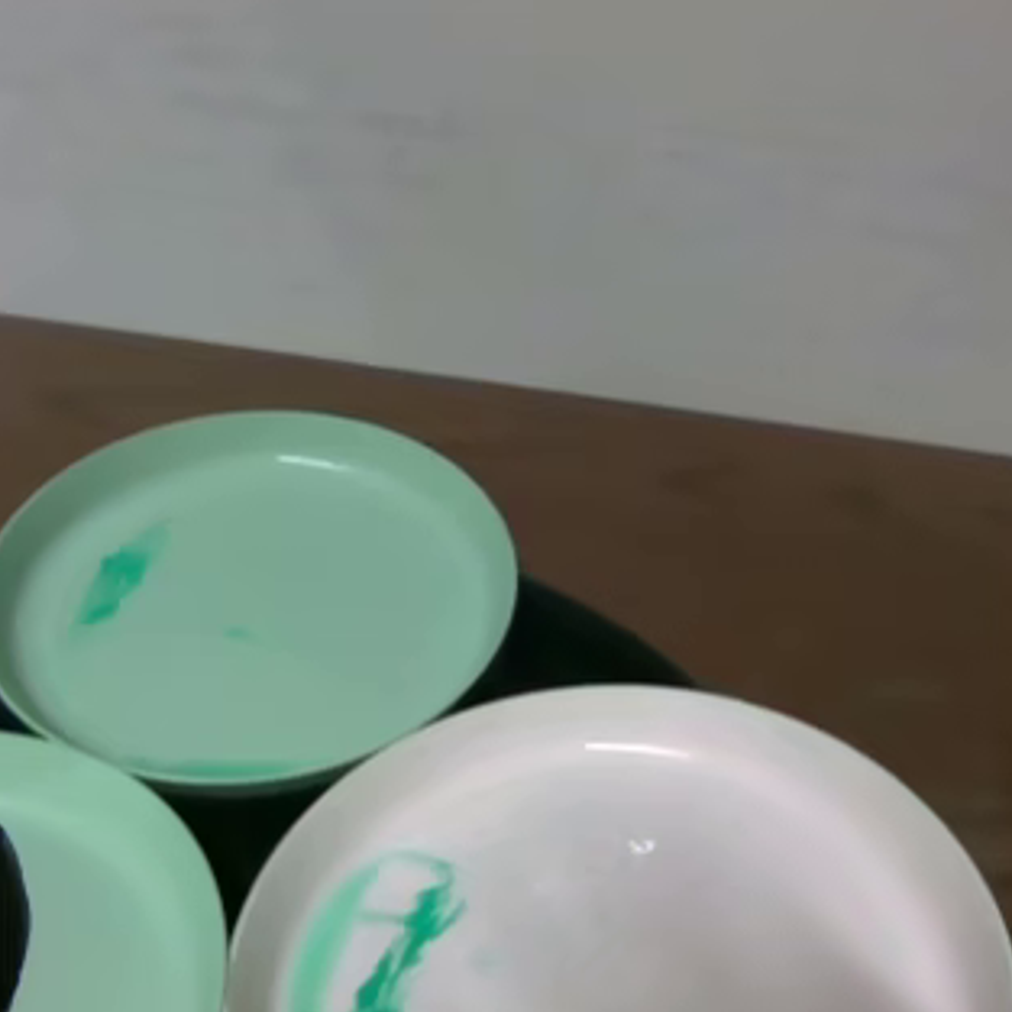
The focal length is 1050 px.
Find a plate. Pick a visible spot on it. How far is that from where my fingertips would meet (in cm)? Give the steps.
Where the fingertips would meet: at (521, 914), depth ≈ 9.5 cm
Plate: at (615, 906), depth ≈ 28.4 cm
Ahead = object depth − fingertip depth = 28.4 − 9.5 = 18.9 cm
Right of the fingertips ≈ 2.5 cm
Down from the fingertips ≈ 6.7 cm
Distance = √(ahead² + right² + down²) = √(18.9² + 2.5² + 6.7²) = 20.2 cm
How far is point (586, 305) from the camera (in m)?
0.585
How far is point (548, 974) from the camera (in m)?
0.265
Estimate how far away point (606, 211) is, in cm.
55.8
